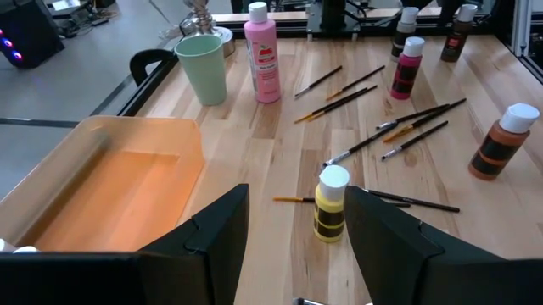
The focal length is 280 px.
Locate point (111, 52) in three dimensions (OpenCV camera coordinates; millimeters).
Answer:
(-1655, -1047, 2786)

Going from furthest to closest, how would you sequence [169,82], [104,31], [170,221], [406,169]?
1. [104,31]
2. [169,82]
3. [406,169]
4. [170,221]

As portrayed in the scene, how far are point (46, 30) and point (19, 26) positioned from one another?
0.238 m

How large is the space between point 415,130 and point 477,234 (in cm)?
17.6

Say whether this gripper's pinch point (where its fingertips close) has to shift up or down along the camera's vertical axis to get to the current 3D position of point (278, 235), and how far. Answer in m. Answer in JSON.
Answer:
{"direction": "down", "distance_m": 0.076}

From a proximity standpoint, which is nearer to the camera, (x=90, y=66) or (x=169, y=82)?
(x=169, y=82)

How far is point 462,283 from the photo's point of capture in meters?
0.049

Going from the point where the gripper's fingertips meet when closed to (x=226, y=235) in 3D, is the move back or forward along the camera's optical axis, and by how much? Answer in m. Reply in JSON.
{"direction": "back", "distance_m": 0.038}

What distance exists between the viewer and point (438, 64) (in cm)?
55.2

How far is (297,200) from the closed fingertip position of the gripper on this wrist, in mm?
247

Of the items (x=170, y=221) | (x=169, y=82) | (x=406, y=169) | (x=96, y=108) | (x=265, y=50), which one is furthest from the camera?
(x=96, y=108)

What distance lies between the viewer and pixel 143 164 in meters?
0.423

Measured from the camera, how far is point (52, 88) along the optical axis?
2387 mm

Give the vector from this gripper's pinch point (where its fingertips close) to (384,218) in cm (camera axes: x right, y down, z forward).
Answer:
(2.1, -0.1, -3.3)

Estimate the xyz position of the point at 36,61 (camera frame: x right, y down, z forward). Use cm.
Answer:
(-234.7, -93.2, 270.0)

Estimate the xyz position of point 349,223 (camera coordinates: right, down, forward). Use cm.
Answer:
(2.8, 2.5, 10.1)

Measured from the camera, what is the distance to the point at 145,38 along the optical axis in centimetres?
297.3

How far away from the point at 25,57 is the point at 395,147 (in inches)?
137.40

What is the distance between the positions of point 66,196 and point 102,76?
2.546 m

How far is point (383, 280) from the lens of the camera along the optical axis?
0.077m

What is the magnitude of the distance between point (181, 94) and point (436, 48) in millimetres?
559

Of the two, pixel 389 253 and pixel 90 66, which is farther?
pixel 90 66

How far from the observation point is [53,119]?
2.062 m

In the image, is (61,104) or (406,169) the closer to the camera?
(406,169)

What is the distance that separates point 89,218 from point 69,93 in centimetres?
252.3

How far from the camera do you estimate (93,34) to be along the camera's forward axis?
3169 millimetres

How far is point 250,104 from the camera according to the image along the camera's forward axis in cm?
51.2
